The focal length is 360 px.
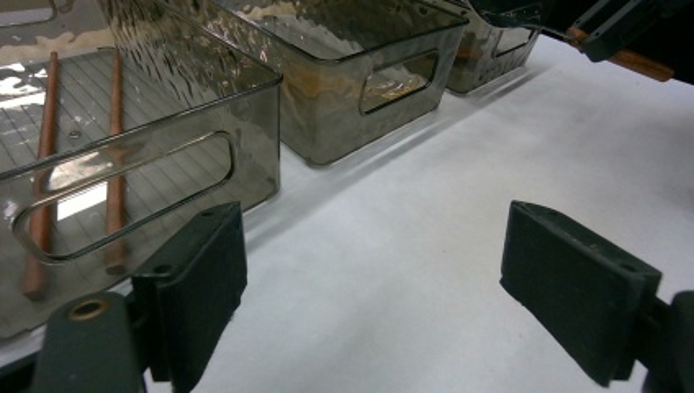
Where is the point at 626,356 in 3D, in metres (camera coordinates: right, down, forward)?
(0.053, 0.030, 0.067)

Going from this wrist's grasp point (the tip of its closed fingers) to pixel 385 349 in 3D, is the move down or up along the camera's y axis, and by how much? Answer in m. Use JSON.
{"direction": "down", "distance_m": 0.061}

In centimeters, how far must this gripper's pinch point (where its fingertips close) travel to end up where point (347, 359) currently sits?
7.6

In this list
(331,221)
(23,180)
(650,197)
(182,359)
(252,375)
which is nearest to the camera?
(182,359)

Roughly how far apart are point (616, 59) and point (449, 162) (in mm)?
147

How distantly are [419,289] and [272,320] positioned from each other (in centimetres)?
7.6

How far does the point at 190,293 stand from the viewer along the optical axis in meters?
0.067

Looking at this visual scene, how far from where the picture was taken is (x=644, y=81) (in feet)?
1.398

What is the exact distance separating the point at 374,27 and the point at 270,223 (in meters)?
0.233

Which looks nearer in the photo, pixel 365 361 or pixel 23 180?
pixel 23 180

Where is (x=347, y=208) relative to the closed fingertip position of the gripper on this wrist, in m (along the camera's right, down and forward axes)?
(-0.009, 0.000, 0.107)

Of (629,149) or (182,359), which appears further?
(629,149)

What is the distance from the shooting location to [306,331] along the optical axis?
0.529ft

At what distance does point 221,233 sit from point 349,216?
0.135 m

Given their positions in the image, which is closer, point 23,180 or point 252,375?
point 23,180

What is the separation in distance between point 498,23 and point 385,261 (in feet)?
0.786

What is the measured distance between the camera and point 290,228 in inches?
8.02

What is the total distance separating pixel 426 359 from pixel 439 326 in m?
0.018

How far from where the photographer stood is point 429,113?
31.4cm

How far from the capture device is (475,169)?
26.4cm

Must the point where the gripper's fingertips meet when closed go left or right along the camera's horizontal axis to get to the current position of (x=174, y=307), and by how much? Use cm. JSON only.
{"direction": "left", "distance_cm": 4.1}

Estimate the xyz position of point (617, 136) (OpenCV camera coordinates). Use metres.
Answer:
(0.248, -0.055, 0.323)

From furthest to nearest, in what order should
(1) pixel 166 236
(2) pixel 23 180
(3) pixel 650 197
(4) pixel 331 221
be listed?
(3) pixel 650 197, (4) pixel 331 221, (1) pixel 166 236, (2) pixel 23 180

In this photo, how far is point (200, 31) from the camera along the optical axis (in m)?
0.209

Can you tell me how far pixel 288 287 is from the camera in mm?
177

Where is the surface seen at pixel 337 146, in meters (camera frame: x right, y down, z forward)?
(-0.006, -0.034, 0.241)

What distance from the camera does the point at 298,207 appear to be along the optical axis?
0.216 m
